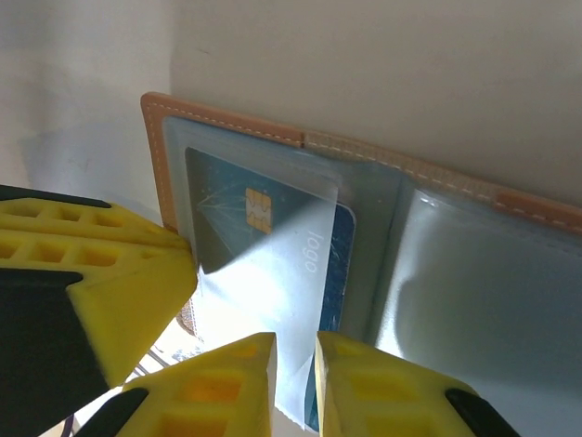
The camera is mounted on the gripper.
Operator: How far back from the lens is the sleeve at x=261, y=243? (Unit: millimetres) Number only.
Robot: 103
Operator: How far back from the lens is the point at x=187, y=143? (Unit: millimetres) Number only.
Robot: 105
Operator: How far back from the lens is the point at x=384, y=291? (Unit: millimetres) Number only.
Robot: 88
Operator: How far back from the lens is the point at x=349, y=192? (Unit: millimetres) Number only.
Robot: 79
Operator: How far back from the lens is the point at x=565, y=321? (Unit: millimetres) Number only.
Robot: 65
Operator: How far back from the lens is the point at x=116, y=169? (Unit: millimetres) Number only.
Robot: 154
